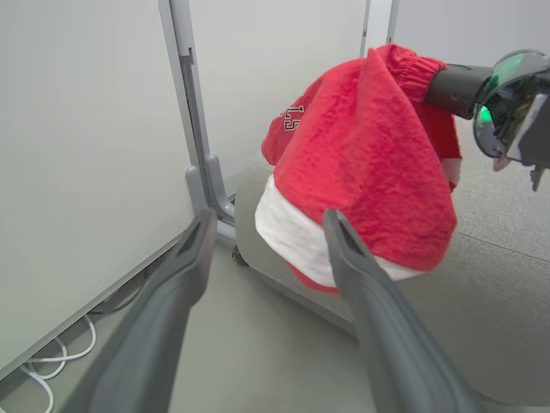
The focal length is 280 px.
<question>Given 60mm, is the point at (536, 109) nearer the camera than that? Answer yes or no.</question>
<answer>no</answer>
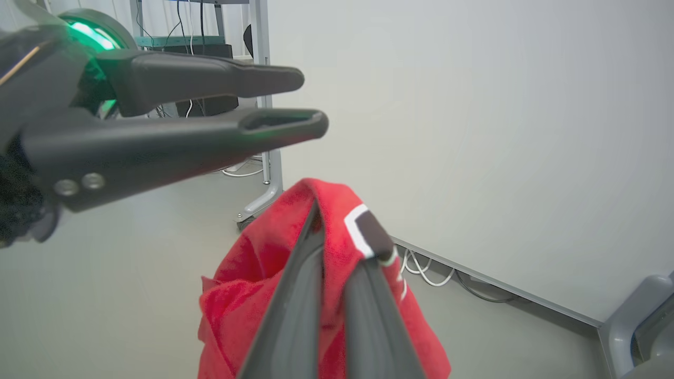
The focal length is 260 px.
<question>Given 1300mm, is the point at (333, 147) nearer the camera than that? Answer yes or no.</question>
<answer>yes</answer>
